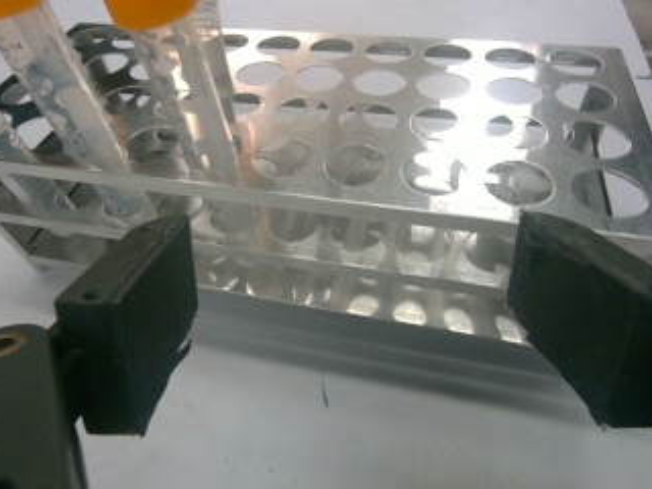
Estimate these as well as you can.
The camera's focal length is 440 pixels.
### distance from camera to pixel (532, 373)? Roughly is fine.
Maybe 7 inches.

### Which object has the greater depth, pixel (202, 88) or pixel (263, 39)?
Pixel (263, 39) is further.

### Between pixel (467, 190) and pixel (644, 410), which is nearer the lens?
Pixel (644, 410) is nearer the lens.

